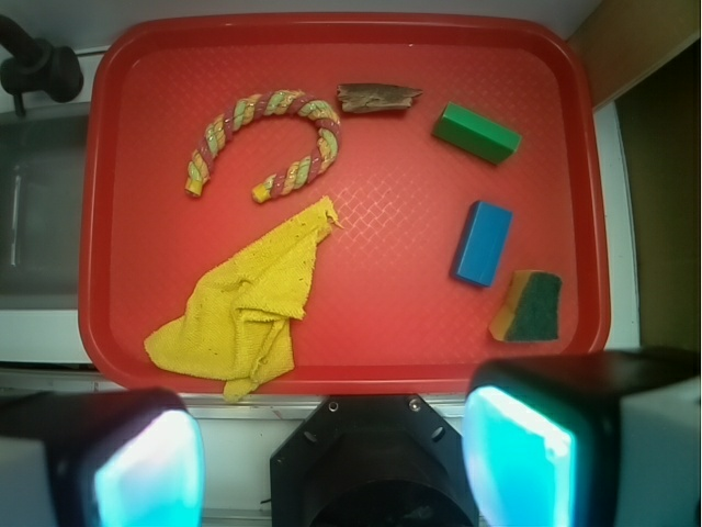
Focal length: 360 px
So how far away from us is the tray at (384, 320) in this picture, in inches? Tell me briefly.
The z-distance from the camera to the tray at (384, 320) is 11.1 in.
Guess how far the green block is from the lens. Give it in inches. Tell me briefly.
The estimated depth of the green block from the camera is 10.6 in.
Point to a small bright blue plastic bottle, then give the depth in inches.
I can't find the small bright blue plastic bottle in this picture.
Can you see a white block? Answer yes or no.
no
